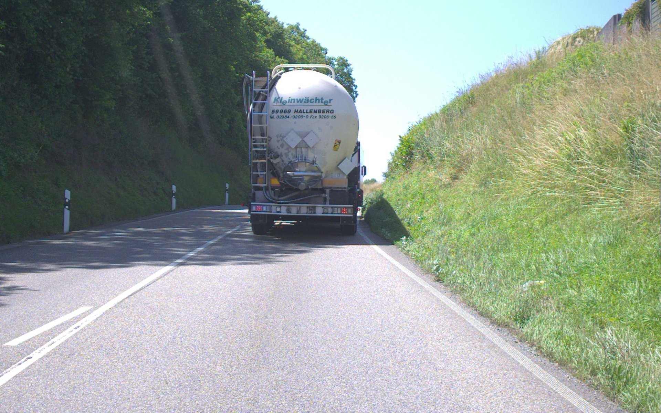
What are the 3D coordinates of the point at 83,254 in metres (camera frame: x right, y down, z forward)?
(-4.47, 0.95, 21.50)

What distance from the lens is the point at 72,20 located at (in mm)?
34401

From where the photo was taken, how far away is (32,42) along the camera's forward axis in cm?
3452

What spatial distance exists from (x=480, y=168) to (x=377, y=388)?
821 inches

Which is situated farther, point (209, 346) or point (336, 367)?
point (209, 346)

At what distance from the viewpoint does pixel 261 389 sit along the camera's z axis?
8741mm

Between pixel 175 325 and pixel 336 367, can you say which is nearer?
pixel 336 367

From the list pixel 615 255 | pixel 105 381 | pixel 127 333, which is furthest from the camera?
pixel 615 255

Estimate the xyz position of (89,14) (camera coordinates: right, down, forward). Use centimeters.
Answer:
(-735, -574, 3633)

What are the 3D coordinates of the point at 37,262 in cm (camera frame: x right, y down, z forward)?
(-488, 99, 1980)

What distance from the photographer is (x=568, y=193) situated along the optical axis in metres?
20.0

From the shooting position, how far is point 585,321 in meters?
11.8

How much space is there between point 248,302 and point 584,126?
832cm

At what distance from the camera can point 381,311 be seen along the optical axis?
45.7 ft

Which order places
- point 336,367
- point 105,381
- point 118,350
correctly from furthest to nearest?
point 118,350 > point 336,367 > point 105,381

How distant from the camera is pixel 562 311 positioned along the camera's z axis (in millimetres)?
12382

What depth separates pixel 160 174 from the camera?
45.5 m

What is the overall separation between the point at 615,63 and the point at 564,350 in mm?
19332

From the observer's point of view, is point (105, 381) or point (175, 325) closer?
point (105, 381)

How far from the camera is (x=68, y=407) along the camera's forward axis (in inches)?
312

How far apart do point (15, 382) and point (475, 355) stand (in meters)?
4.08

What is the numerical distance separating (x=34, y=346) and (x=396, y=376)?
135 inches

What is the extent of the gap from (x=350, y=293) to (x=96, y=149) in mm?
22969
